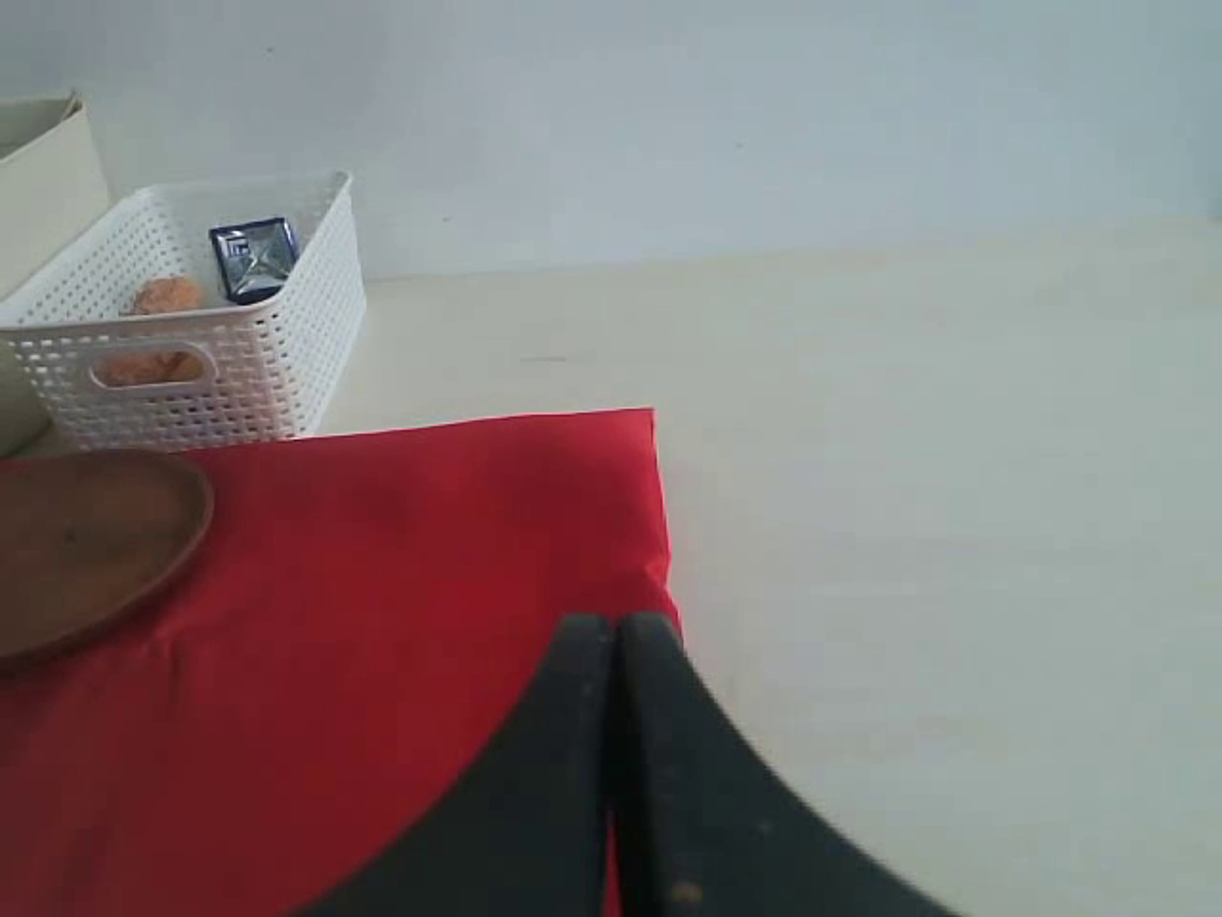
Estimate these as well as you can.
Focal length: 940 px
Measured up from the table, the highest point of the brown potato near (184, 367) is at 5.7 centimeters.
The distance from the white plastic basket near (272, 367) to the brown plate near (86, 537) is 11.4 centimeters.
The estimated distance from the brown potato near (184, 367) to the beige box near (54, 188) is 17.1 centimeters.
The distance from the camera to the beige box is 55.5 centimeters.
